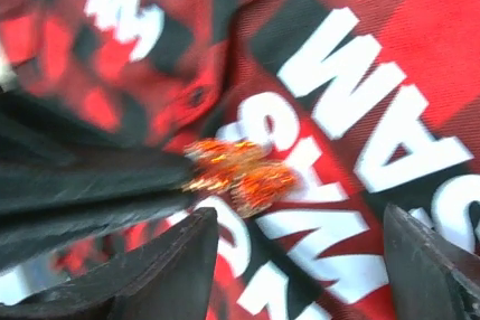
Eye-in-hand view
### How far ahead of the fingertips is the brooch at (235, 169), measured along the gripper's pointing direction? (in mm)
roughly 23 mm

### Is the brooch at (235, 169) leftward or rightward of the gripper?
left

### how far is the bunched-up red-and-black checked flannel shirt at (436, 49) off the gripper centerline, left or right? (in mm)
right: 45 mm

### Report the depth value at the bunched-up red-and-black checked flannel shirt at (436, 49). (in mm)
roughly 145 mm

